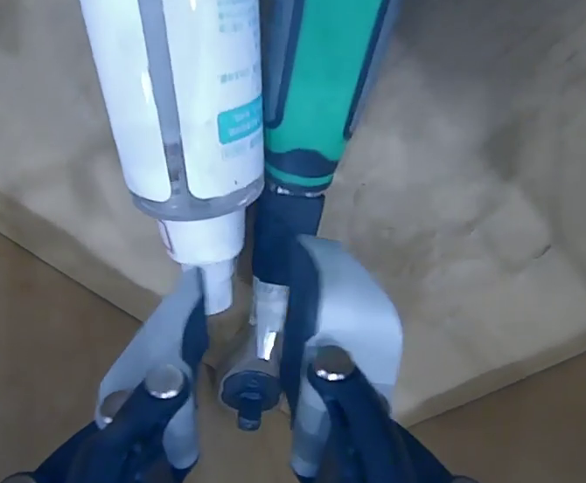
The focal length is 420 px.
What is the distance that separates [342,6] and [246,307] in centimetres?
12.6

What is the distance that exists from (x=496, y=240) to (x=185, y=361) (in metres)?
0.118

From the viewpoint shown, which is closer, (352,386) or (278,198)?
(352,386)

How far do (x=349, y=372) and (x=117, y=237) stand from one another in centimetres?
11.5

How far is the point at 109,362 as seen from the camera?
166mm

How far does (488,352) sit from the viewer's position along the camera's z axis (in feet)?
0.622

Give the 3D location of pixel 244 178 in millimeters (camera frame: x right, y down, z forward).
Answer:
(-12, -14, 103)

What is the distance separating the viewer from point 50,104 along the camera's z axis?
0.132 m

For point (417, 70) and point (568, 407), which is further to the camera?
point (568, 407)

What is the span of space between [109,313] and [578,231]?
0.184 metres

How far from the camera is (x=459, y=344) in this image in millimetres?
187

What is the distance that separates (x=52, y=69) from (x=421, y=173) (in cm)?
12.2

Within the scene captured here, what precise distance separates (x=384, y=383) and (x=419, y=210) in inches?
2.94

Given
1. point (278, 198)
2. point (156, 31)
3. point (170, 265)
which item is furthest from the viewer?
point (170, 265)

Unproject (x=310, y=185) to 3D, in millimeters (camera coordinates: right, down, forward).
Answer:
(4, -15, 123)

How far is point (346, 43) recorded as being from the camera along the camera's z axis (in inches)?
3.87

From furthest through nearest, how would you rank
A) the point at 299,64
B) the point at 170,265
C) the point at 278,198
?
1. the point at 170,265
2. the point at 278,198
3. the point at 299,64

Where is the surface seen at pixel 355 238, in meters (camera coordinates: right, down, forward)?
(0.022, 0.001, 0.159)

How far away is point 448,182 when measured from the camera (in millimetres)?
144

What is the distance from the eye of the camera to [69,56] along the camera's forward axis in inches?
4.85

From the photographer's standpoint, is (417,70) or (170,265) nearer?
(417,70)

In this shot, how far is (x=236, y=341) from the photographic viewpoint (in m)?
0.187

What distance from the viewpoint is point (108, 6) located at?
7.7 cm
